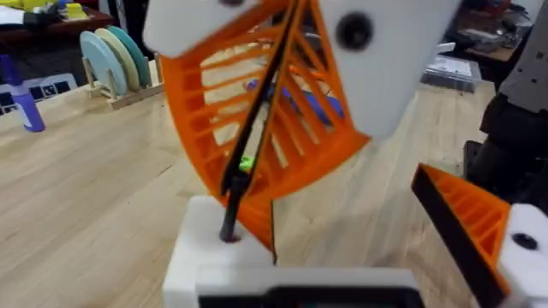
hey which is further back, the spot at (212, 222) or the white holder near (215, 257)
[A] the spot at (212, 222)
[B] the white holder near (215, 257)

A

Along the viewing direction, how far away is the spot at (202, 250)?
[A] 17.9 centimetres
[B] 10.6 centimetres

B

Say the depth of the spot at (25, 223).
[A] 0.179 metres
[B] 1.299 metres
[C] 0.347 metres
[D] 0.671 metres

C

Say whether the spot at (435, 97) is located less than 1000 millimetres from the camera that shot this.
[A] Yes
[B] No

A

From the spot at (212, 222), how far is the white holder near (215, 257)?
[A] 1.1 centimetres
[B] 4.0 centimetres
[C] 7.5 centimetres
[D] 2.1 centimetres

B

